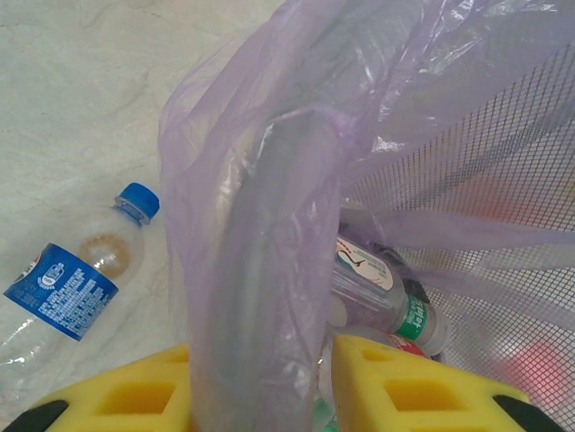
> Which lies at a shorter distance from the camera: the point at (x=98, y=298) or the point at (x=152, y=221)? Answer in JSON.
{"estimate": "point at (x=98, y=298)"}
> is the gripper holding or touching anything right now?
The bag-covered rim of the bin is between the yellow jaws, but I can't tell if they're actually gripping it.
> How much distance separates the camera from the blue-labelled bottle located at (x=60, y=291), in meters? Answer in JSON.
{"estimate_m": 0.244}
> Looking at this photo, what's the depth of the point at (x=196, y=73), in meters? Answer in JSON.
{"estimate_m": 0.372}
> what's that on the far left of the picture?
clear plastic bottle with a blue label and blue cap
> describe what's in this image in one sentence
A yellow gripper is at the rim of a mesh bin lined with a thin purple plastic bag, with plastic bottles inside and another clear bottle with a blue label and cap on the pale floor to the left.
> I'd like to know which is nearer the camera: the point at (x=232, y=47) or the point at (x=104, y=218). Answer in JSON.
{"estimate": "point at (x=104, y=218)"}
